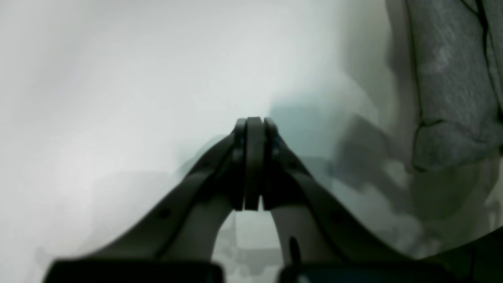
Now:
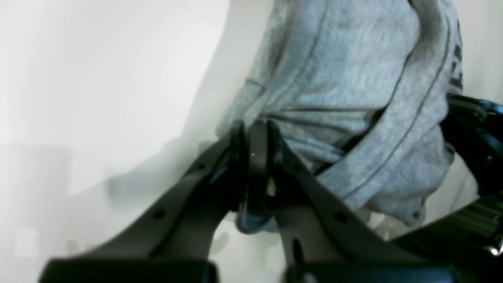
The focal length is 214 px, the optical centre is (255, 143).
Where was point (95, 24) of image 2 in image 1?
[184, 34]
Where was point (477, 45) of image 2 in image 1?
out of view
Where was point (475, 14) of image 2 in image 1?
out of view
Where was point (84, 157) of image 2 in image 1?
[183, 135]
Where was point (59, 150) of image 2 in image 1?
[168, 131]
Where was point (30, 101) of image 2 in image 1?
[148, 97]
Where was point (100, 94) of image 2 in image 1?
[191, 86]
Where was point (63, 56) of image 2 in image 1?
[166, 61]
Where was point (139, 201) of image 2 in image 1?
hidden
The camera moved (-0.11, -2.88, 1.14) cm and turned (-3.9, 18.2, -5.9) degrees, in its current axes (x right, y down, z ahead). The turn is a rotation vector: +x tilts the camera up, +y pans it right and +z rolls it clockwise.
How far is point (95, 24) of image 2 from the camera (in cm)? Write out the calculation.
Same point in image 1: (184, 34)
Lens distortion: small
Corrected for the turn = (184, 34) rotated by (3.9, -18.2, 5.9) degrees = (107, -19)
Disparity in y = -19 - 24 = -43 px
Pixels from centre = -19 - 143 = -162 px
Depth = (focal length · move down - pixels from centre · move ahead) / disparity = (214 · (-2.88) - (-162) · 1.14) / (-43) = (-616.32 - (-184.68)) / (-43) = -431.64 / (-43) = 10.0 cm
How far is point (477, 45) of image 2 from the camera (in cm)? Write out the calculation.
Same point in image 1: out of view, so can't triangulate
Estimated depth ≈ 27.1 cm
